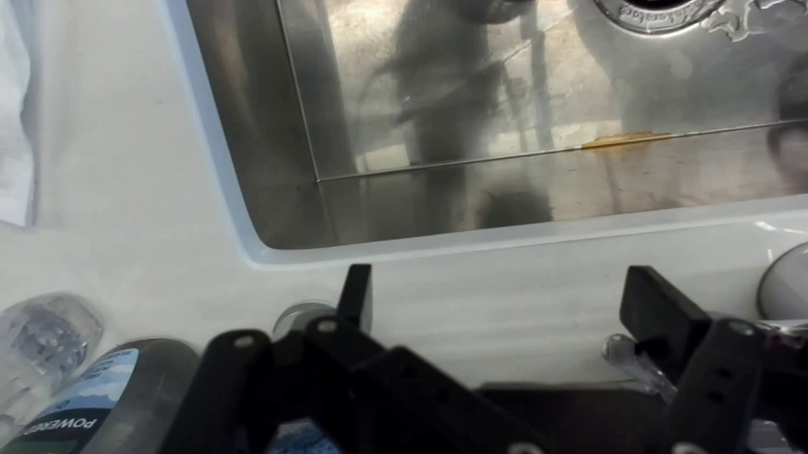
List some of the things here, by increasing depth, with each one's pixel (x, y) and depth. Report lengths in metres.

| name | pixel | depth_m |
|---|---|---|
| dish soap bottle | [126, 401] | 0.213 |
| white paper towel | [16, 156] | 0.214 |
| clear plastic bottle | [44, 338] | 0.247 |
| stainless steel sink | [343, 122] | 0.380 |

